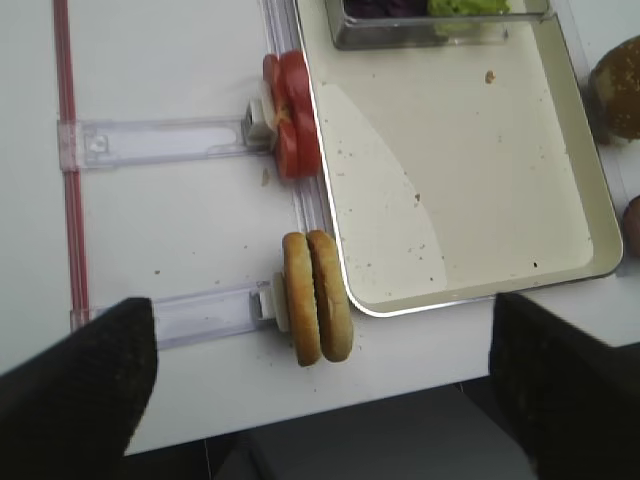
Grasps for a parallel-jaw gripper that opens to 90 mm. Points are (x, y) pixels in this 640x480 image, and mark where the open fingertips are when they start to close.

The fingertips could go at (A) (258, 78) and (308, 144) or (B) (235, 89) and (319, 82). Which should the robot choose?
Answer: B

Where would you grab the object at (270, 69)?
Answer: [[232, 118], [335, 123]]

